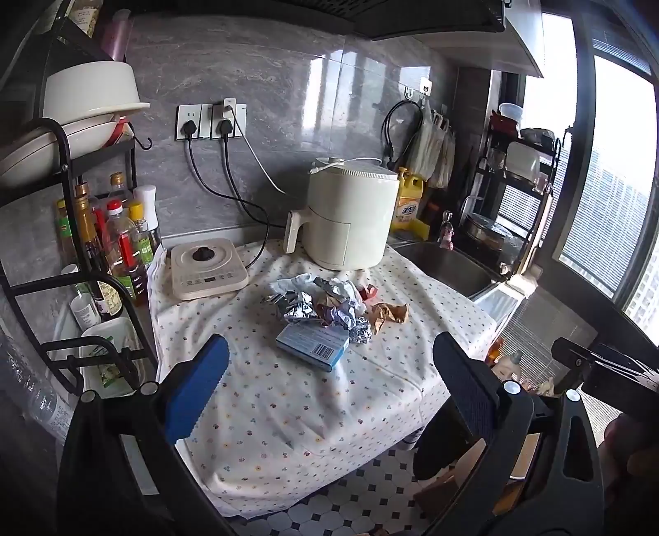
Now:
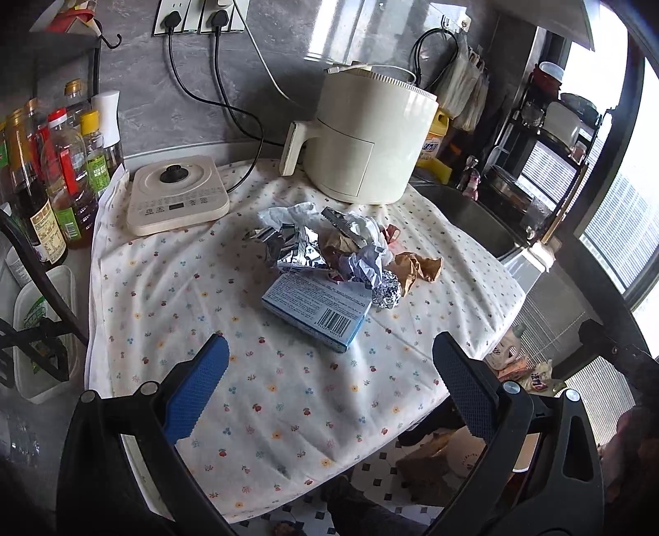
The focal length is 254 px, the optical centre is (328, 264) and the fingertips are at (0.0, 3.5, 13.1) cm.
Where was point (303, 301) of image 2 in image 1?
[303, 340]
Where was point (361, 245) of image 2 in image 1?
[342, 301]
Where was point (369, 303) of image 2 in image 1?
[347, 339]
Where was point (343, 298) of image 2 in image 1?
[329, 336]
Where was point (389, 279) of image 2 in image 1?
[362, 322]
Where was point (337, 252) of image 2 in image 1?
[325, 307]
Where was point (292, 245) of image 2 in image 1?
[293, 304]
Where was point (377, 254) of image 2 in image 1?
[349, 306]
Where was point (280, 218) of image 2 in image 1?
[285, 287]
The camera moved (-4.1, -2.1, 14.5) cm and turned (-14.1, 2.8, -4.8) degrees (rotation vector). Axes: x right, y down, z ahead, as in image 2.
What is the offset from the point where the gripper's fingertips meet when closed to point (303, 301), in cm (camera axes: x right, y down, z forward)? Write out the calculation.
Same point in image 1: (303, 340)
Lens distortion: too large to triangulate
Estimated depth: about 26.3 cm
Right of the camera = (x - centre x) * depth / focal length = (303 - 328) * 26.3 / 254 = -2.6 cm
Down from the camera = (y - centre y) * depth / focal length = (301 - 264) * 26.3 / 254 = 3.8 cm
Offset = (right, down, depth) - fingertips = (-2.6, 3.8, 26.3) - (0.0, 3.5, 13.1) = (-2.6, 0.3, 13.2) cm
If I closed now, would that point be between the fingertips? no
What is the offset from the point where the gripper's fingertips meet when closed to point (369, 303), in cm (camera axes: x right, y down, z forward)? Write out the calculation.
Same point in image 1: (347, 339)
Lens distortion: small
Without the rotation = (347, 339) rotated by (14.1, -2.8, 4.8) degrees = (330, 275)
Disparity in x = 330 - 369 = -39 px
Pixels from centre = 330 - 328 = 2 px
Depth = (focal length * move right - pixels from centre * move ahead) / disparity = (254 * (-4.1) - 2 * 14.5) / (-39) = (-1041.4 - 29) / (-39) = -1070.4 / (-39) = 27.4 cm
Right of the camera = (x - centre x) * depth / focal length = (369 - 328) * 27.4 / 254 = 4.4 cm
Down from the camera = (y - centre y) * depth / focal length = (303 - 264) * 27.4 / 254 = 4.2 cm
Offset = (right, down, depth) - fingertips = (4.4, 4.2, 27.4) - (0.0, 3.5, 13.1) = (4.4, 0.7, 14.3) cm
If I closed now, would that point be between the fingertips? no
